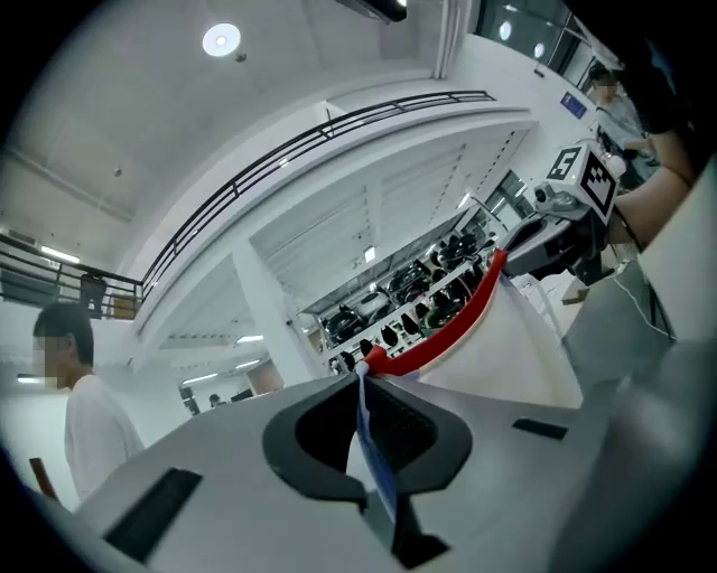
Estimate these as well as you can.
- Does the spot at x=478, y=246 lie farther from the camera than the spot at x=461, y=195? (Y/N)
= N
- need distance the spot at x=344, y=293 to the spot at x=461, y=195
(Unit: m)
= 4.11
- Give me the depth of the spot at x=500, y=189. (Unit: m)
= 3.65
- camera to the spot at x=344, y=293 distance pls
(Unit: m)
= 1.76
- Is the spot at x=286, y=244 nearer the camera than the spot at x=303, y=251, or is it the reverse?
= spot at x=286, y=244
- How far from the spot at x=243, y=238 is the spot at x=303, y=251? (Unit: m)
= 1.12
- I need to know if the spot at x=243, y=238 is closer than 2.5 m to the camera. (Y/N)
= Y
